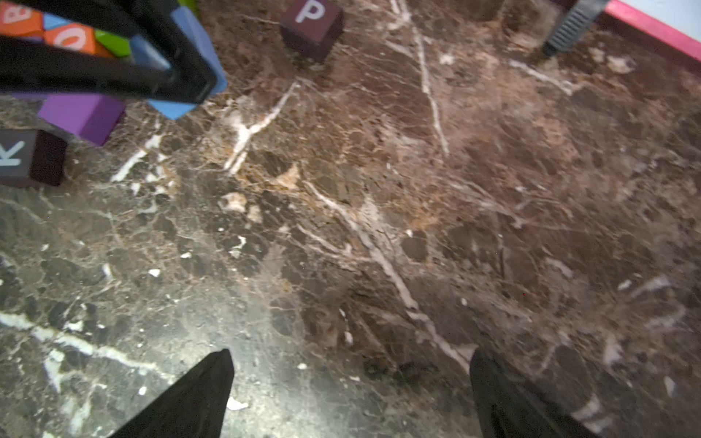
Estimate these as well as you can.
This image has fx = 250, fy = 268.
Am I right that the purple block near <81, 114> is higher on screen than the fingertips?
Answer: Yes.
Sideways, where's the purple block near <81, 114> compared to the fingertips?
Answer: Maybe 15.9 centimeters left.
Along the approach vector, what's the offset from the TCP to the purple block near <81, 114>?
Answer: Still 9.4 centimeters.
